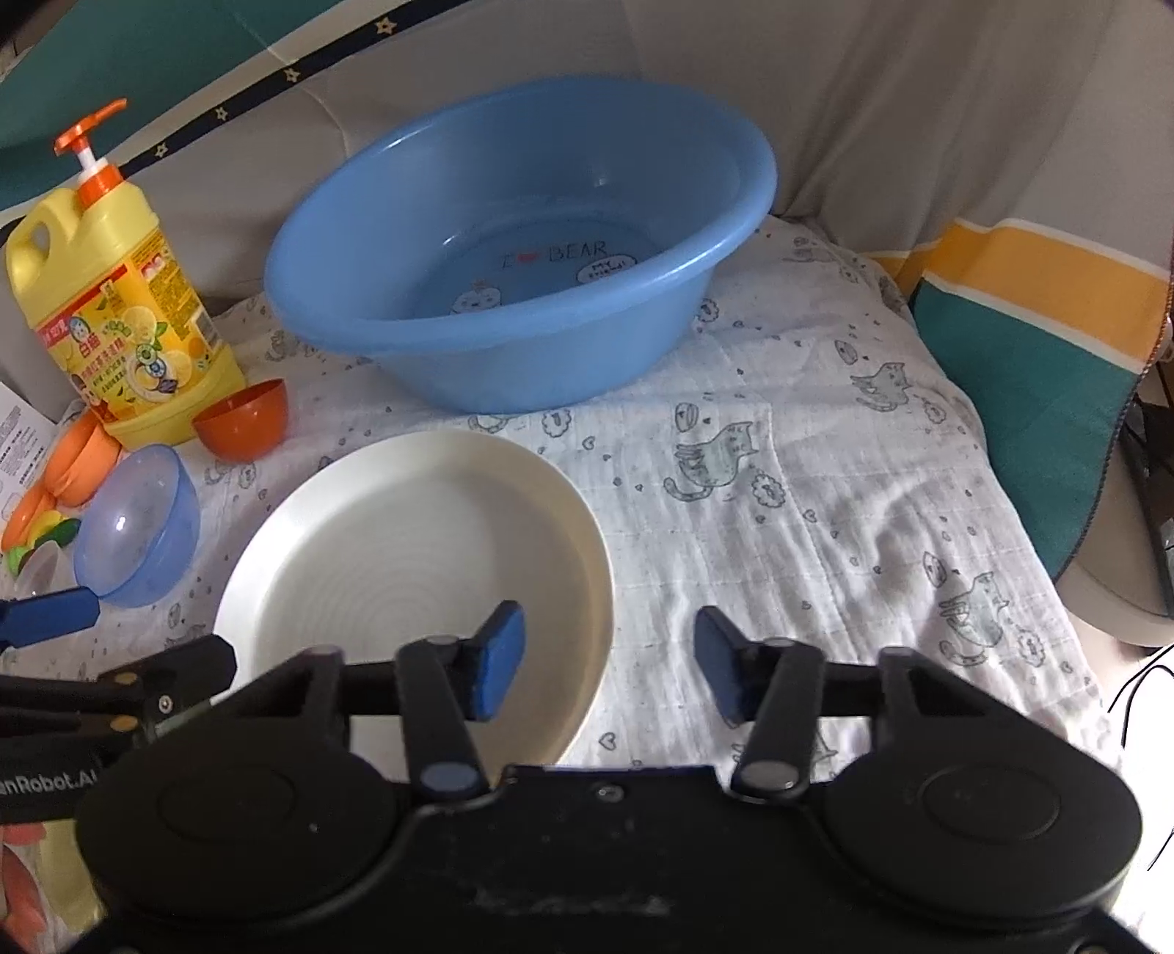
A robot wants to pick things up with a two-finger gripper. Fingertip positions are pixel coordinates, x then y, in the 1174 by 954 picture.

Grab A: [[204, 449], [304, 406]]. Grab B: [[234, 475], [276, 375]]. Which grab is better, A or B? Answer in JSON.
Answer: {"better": "B", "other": "blocked"}

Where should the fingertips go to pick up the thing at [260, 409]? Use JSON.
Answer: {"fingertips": [[227, 474], [276, 376]]}

